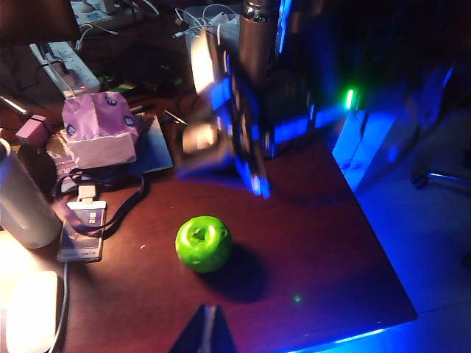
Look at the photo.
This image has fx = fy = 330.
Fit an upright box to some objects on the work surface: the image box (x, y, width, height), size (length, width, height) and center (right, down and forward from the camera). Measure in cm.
green apple: [175, 215, 57, 58], [7.3, 7.3, 7.3], [-4.7, 10.8, 49.1] cm

